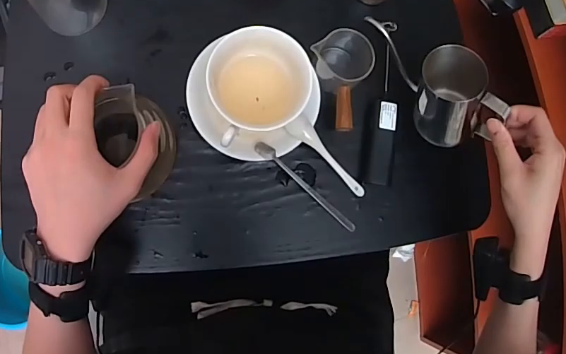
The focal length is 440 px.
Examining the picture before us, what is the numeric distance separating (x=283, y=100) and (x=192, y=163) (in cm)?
12.0

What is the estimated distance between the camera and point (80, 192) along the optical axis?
1.024 ft

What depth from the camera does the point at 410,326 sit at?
121.9 cm

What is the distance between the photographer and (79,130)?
31.2 centimetres

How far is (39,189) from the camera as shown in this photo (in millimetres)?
315

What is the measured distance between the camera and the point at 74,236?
31.7 centimetres

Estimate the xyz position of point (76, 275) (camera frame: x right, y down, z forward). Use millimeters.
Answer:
(-163, 87, 324)

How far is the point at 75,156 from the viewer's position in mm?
309

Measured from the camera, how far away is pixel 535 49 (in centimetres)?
63.5

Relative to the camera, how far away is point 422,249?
4.038ft

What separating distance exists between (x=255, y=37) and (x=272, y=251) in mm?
226

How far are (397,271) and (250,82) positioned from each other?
95.2cm

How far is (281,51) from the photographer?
412mm

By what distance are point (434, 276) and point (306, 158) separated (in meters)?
0.923

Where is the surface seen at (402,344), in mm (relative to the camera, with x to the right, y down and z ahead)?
(373, 505, 1200)

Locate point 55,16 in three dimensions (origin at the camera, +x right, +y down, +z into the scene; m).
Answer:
(-0.273, -0.190, 0.446)
